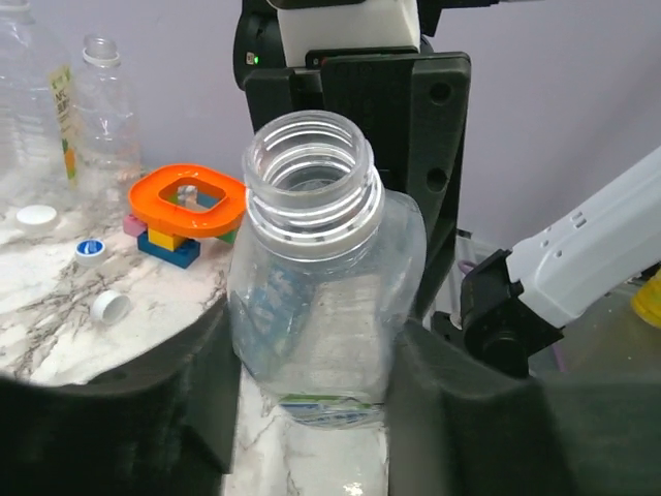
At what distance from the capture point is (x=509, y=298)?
319 millimetres

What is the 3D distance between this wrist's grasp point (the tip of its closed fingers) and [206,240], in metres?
0.396

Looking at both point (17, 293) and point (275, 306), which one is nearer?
point (275, 306)

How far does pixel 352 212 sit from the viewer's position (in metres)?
0.094

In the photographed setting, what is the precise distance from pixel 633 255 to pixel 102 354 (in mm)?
435

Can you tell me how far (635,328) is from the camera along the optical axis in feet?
1.883

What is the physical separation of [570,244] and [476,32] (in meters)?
0.334

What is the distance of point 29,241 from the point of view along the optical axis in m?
0.442

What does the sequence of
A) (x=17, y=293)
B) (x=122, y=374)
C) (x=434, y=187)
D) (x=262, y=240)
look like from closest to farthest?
(x=122, y=374) < (x=262, y=240) < (x=434, y=187) < (x=17, y=293)

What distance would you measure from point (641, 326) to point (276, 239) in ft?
2.230

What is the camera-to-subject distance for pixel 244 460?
92 mm

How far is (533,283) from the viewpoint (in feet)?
1.023

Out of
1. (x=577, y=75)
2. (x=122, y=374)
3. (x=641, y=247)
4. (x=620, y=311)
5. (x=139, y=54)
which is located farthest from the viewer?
(x=620, y=311)

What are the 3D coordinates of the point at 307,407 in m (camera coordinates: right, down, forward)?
(-0.007, 0.043, 0.112)

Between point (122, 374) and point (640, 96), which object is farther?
point (640, 96)

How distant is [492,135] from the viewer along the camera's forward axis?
0.569 meters

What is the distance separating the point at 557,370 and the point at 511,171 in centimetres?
28.6

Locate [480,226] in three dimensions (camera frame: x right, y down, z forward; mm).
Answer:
(240, -42, 656)

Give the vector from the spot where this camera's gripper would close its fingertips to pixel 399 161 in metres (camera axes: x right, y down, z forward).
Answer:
(0.037, -0.061, 0.038)

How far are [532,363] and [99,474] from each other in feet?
1.699

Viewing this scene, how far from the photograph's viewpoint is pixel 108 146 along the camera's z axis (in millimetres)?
432

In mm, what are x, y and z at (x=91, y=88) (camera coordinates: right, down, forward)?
(-244, -166, 404)

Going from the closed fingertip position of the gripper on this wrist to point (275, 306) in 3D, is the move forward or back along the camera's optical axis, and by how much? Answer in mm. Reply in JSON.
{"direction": "back", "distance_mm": 45}

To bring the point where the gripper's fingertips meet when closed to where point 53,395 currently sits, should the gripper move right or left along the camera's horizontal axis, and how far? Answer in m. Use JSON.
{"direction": "left", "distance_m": 0.018}

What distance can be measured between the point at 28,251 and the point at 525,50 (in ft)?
2.056

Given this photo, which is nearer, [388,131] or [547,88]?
[388,131]

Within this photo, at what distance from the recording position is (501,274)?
0.346 meters
